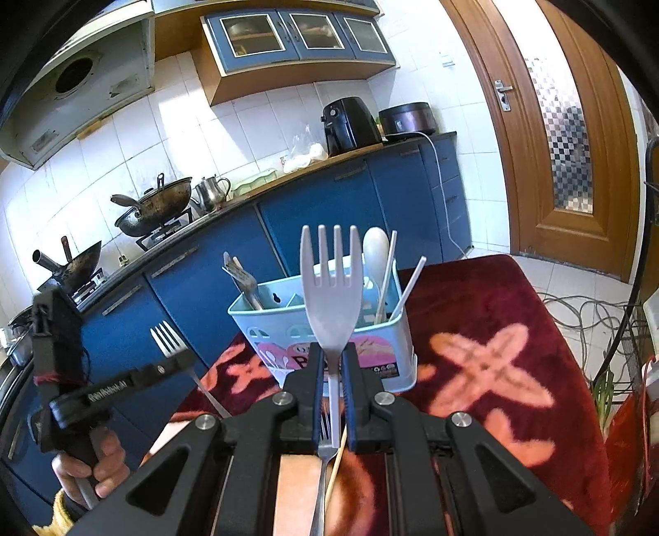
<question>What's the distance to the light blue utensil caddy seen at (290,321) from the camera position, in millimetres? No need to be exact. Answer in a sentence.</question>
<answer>The depth is 244 millimeters.</answer>
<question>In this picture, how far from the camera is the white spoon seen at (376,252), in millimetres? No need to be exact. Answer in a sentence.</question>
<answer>I'd estimate 244 millimeters.</answer>
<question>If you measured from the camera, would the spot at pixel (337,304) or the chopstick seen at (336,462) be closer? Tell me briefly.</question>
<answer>Closer: the spot at pixel (337,304)</answer>
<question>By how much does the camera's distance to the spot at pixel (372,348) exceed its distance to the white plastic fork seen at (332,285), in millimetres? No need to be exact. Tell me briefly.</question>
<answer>112 millimeters farther.</answer>
